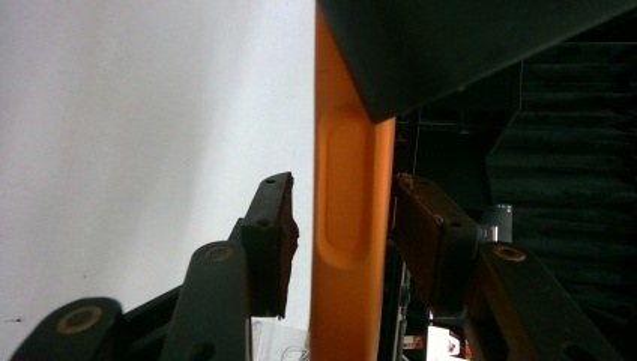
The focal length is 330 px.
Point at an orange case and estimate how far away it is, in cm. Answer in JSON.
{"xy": [338, 202], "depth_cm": 6.7}
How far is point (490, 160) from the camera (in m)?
1.997
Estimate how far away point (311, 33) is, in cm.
38.5
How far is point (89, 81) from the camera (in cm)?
14.2
